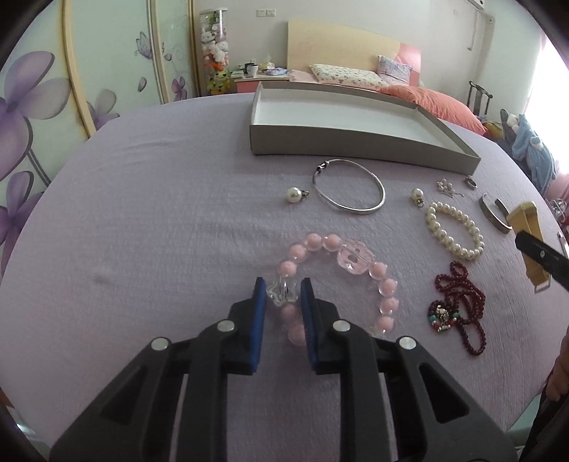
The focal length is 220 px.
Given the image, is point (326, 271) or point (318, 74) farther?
point (318, 74)

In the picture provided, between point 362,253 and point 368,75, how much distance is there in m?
2.11

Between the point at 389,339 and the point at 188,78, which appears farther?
the point at 188,78

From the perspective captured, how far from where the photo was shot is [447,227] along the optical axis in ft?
0.55

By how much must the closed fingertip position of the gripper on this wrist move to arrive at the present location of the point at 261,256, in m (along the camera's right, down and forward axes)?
(-0.015, -0.019, 0.014)

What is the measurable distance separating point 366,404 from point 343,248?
0.381 ft

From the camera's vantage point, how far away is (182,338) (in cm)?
10.7

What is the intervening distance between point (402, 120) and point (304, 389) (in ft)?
1.41

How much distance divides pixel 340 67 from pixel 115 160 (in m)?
2.12

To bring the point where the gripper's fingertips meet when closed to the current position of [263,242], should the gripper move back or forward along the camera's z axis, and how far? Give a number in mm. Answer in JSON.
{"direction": "forward", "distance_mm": 21}

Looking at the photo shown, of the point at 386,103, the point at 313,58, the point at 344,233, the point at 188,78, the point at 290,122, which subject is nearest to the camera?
the point at 344,233

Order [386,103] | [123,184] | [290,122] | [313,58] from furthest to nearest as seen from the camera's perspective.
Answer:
[313,58]
[386,103]
[290,122]
[123,184]

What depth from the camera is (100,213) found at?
6.49 inches

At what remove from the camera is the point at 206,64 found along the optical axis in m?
1.45

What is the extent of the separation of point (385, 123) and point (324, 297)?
1.031ft

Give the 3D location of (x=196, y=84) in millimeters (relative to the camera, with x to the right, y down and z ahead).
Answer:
(-857, -1456, 1673)

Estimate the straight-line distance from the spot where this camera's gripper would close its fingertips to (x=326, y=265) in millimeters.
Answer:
33

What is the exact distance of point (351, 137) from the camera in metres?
0.20

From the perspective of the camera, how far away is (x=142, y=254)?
5.52 inches

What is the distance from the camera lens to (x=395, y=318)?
0.12 meters

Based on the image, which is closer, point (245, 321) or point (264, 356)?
point (245, 321)

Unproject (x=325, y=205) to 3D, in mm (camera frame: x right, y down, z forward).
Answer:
(35, -21, 176)

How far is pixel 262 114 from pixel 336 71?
69.74 inches

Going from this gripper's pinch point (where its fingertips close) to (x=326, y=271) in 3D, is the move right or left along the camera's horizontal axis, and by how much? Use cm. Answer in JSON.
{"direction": "right", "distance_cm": 2.8}

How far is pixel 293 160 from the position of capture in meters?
0.21

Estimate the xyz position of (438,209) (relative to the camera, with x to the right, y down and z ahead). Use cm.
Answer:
(15.6, -2.3, 17.9)

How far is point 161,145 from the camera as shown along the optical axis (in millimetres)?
240
